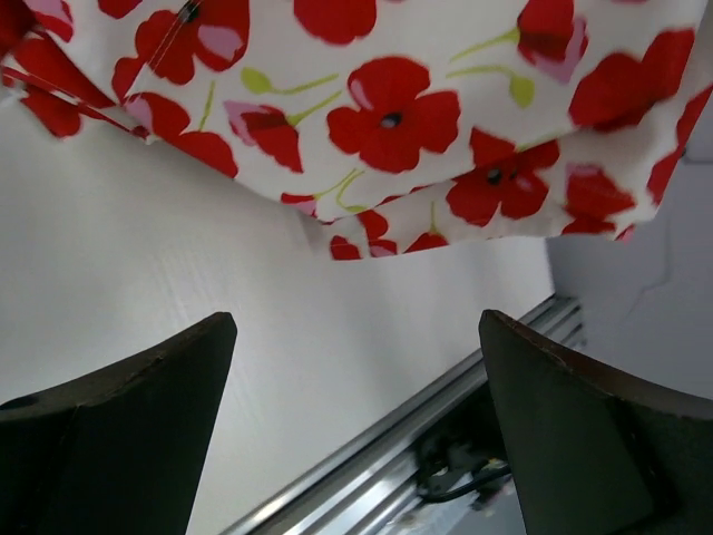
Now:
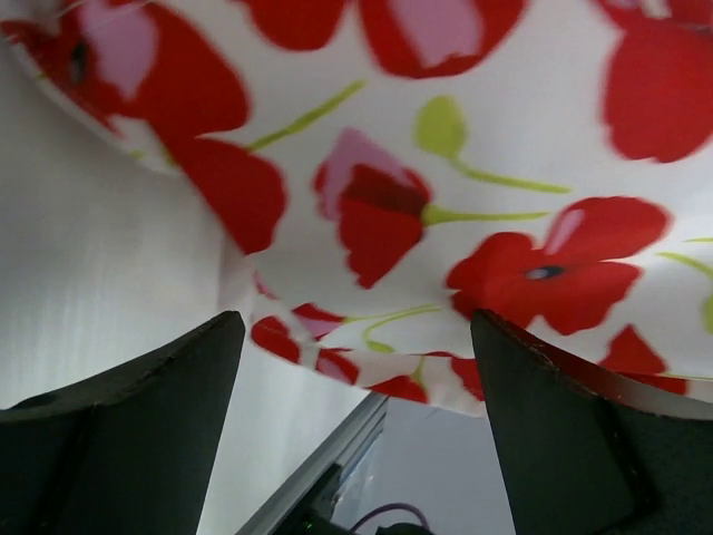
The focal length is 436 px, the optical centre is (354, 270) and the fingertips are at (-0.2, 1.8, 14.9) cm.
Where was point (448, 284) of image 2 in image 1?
[346, 152]
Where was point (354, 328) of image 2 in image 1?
[327, 201]
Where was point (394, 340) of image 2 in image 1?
[358, 200]
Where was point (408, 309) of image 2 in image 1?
[345, 177]
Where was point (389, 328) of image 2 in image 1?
[348, 194]
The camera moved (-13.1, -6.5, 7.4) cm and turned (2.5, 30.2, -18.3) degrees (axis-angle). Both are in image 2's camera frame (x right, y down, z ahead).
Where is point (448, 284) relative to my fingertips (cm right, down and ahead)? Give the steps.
Same point in image 1: (346, 152)
Lens distortion: small
Corrected for the turn = (346, 152) rotated by (-2.5, -30.2, 18.3) degrees = (139, 121)
Parallax in x = 139 - 448 = -309 px
Pixels from centre = 139 - 354 = -215 px
Depth = (focal length * move right - pixels from centre * move ahead) / parallax = (436 * (-13.1) - (-215) * 7.4) / (-309) = (-5711.6 - (-1591)) / (-309) = -4120.6 / (-309) = 13.3 cm
Right of the camera = (x - centre x) * depth / focal length = (448 - 354) * 13.3 / 436 = 2.9 cm
Down from the camera = (y - centre y) * depth / focal length = (284 - 270) * 13.3 / 436 = 0.4 cm
From the fingertips = (right, down, depth) - fingertips = (2.9, 0.4, 13.3) - (-0.2, 1.8, 14.9) = (3.1, -1.4, -1.6) cm
Between the fingers? no
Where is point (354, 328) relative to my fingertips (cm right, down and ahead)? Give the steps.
Same point in image 1: (327, 201)
Lens distortion: small
Corrected for the turn = (327, 201) rotated by (-2.5, -30.2, 18.3) degrees = (96, 163)
Parallax in x = 96 - 354 = -258 px
Pixels from centre = 96 - 354 = -258 px
Depth = (focal length * move right - pixels from centre * move ahead) / parallax = (436 * (-13.1) - (-258) * 7.4) / (-258) = (-5711.6 - (-1909.2)) / (-258) = -3802.4 / (-258) = 14.7 cm
Right of the camera = (x - centre x) * depth / focal length = (354 - 354) * 14.7 / 436 = 0.0 cm
Down from the camera = (y - centre y) * depth / focal length = (328 - 270) * 14.7 / 436 = 2.0 cm
From the fingertips = (right, down, depth) - fingertips = (0.0, 2.0, 14.7) - (-0.2, 1.8, 14.9) = (0.2, 0.2, -0.2) cm
Between the fingers? yes
